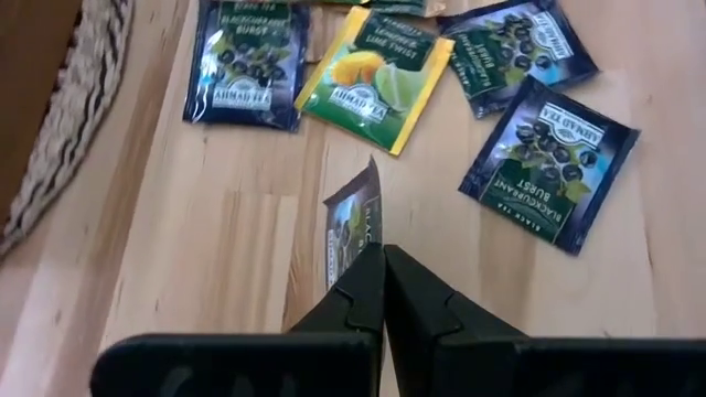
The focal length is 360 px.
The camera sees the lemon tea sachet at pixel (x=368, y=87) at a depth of 20.0 cm.
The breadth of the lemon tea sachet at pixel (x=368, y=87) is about 6.4 cm.
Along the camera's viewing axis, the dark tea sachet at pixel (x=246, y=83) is 19.9 cm out.
